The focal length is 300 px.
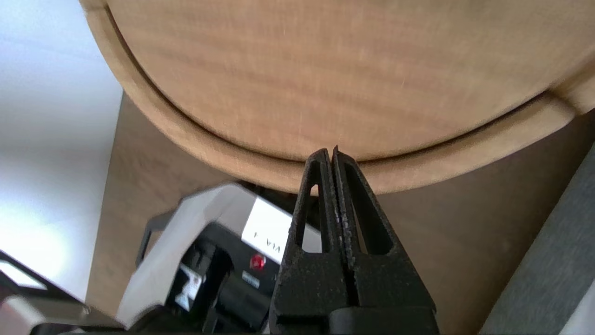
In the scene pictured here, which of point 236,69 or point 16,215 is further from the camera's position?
point 16,215

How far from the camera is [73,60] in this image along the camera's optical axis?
845mm

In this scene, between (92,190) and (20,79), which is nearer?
(20,79)

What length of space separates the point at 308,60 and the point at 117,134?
1.079m

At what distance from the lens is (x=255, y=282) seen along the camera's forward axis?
25.10 inches

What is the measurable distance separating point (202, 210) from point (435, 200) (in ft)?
1.772

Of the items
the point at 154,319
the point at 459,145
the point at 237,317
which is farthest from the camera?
the point at 237,317

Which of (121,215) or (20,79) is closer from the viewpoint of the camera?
(20,79)

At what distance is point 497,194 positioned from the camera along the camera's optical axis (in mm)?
662

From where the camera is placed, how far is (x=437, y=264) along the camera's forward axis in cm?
72.1

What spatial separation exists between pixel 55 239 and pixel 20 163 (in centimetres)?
31.9

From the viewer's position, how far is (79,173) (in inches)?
39.44

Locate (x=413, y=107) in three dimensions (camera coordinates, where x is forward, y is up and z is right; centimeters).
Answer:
(17.1, 3.6, 6.7)

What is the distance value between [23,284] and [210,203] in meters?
0.330

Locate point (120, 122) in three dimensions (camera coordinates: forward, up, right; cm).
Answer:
(104.9, 16.5, -61.4)

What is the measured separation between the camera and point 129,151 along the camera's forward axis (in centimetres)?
104.1

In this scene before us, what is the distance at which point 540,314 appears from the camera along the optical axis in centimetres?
46.3

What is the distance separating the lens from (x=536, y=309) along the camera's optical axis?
479 mm

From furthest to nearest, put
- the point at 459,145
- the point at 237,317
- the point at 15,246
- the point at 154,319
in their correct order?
the point at 15,246 > the point at 237,317 > the point at 154,319 > the point at 459,145

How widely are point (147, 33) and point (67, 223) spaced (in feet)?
3.604

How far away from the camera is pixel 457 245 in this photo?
27.60 inches

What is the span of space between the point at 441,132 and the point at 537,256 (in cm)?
54.9

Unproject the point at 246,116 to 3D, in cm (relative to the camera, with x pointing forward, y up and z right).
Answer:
(20.3, 3.6, -3.4)
